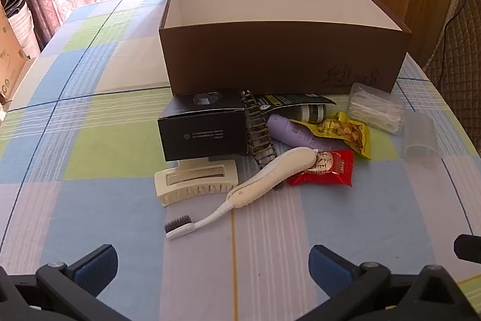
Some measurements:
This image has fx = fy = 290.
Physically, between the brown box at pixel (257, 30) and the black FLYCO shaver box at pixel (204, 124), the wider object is the brown box.
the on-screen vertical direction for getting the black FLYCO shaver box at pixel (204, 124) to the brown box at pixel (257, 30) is up
